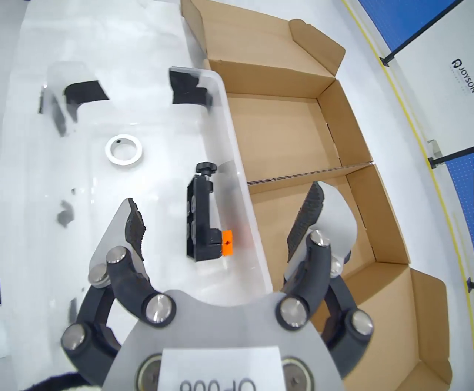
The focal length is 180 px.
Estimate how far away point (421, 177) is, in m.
1.65
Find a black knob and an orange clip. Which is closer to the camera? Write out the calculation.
Black knob: at (208, 169), depth ≈ 25.9 cm
Orange clip: at (226, 234), depth ≈ 22.8 cm
Comparison: 22.8 < 25.9
Answer: orange clip
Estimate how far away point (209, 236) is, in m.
0.22
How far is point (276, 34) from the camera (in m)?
0.47
